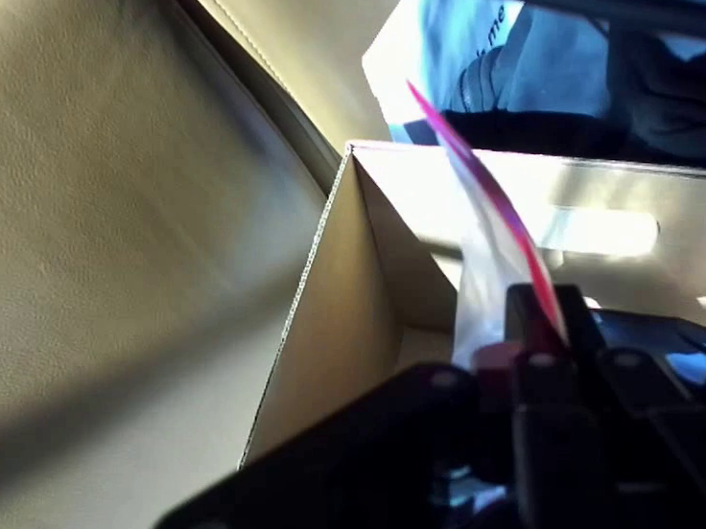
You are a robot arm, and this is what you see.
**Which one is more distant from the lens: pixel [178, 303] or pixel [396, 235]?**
Pixel [396, 235]

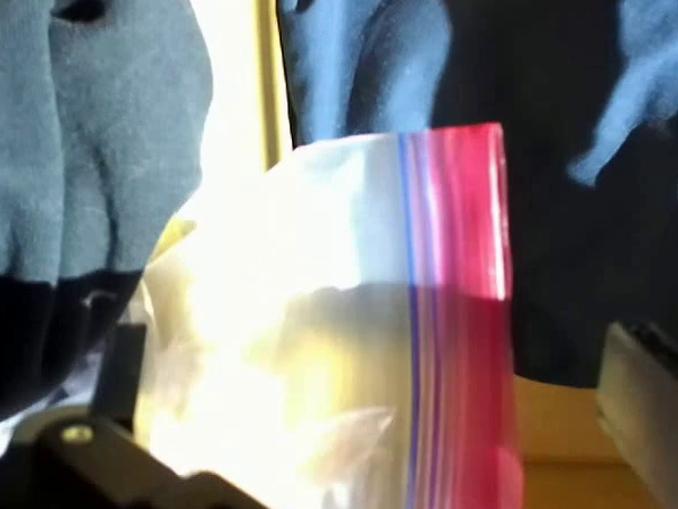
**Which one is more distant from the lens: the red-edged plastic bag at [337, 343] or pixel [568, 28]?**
Pixel [568, 28]

